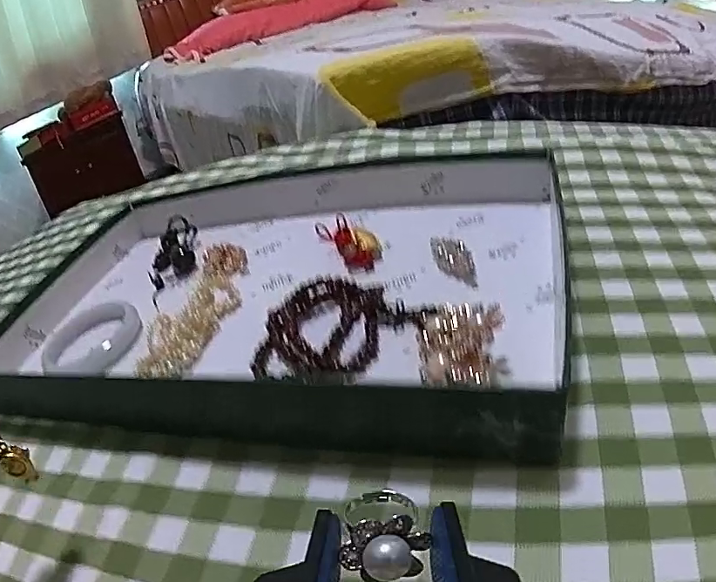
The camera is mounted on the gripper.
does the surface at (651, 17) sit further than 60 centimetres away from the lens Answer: yes
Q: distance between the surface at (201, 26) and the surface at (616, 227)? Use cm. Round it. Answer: 236 centimetres
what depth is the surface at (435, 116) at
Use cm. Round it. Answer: 64 centimetres
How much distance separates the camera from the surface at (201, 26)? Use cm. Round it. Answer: 214 centimetres
